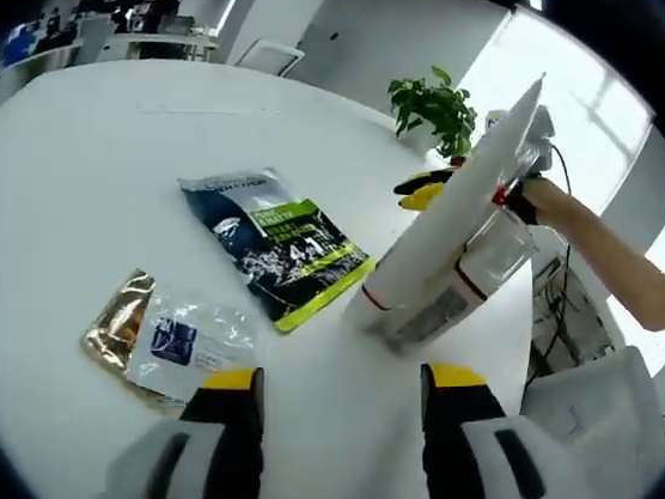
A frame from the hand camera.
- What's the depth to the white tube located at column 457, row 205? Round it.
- The white tube located at column 457, row 205 sits about 11 cm away.
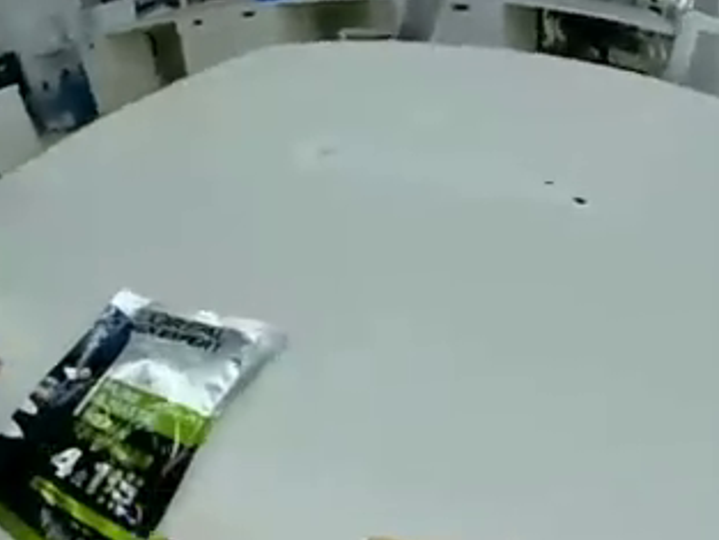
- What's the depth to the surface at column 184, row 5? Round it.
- The surface at column 184, row 5 sits about 350 cm away.
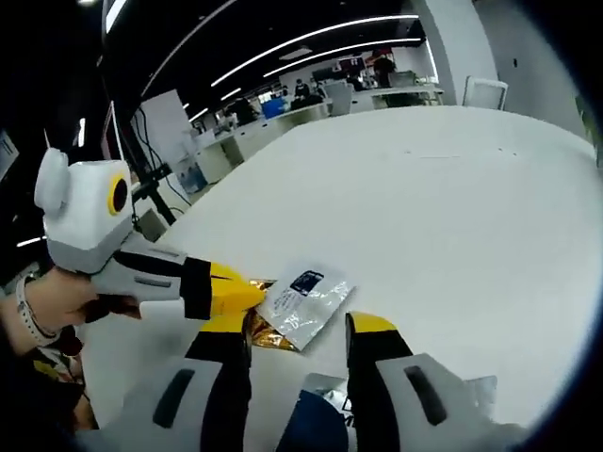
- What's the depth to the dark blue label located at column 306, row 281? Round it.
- The dark blue label located at column 306, row 281 sits about 16 cm away.
